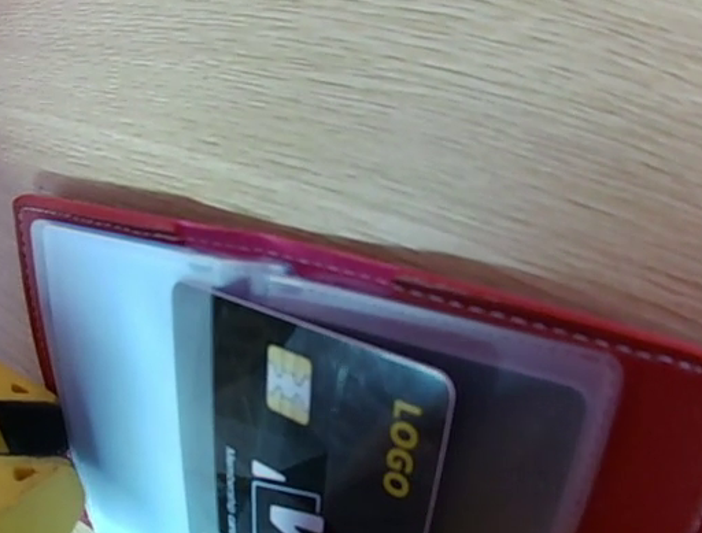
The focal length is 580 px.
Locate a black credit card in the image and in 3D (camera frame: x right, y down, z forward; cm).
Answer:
(321, 467), at (-0.4, 3.1, 8.7)

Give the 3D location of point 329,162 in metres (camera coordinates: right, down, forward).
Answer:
(-0.003, -0.016, 0.089)

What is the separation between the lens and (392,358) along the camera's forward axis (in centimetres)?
7.7

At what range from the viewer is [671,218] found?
0.065 m

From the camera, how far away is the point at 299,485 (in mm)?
90

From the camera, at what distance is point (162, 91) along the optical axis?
0.103m

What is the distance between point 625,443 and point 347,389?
4.2 cm

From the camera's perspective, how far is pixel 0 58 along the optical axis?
0.130 metres

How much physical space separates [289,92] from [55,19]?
0.072 metres

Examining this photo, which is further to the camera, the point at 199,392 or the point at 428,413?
the point at 199,392

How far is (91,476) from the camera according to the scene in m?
0.136

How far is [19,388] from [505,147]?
0.136 metres

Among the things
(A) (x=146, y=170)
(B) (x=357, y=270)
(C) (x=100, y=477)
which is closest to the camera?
(B) (x=357, y=270)

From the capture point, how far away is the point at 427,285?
0.083 meters

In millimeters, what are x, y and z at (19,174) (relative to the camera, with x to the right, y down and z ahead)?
(-88, -26, 135)

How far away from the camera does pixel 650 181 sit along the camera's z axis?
6.6 cm

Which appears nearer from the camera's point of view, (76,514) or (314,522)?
(314,522)

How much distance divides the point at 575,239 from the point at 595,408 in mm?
23

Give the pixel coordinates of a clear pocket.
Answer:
[540,415]
